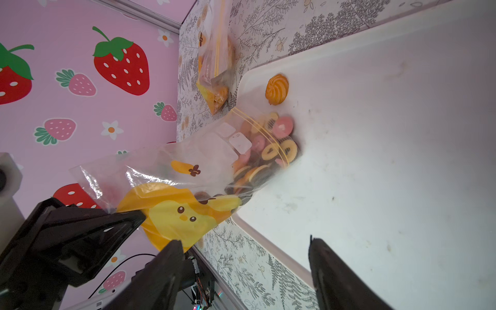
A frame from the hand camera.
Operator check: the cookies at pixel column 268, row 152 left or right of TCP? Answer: right
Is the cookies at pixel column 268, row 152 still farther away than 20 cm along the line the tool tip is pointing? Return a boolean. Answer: False
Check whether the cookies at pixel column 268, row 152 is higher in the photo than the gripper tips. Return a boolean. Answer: True
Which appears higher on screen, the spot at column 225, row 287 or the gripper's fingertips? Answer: The gripper's fingertips
